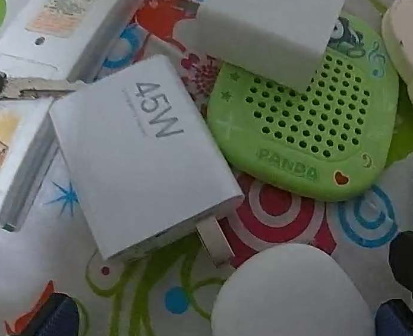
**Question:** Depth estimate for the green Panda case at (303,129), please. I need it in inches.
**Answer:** 5 in

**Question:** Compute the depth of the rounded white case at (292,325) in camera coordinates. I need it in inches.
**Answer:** 4 in

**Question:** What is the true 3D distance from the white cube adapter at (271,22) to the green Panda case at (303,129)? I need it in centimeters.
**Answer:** 4 cm

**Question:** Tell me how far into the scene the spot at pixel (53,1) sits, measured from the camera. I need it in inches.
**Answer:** 5 in

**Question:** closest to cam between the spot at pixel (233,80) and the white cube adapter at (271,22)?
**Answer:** the white cube adapter at (271,22)

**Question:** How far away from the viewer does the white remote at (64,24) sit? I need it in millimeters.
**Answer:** 134 mm

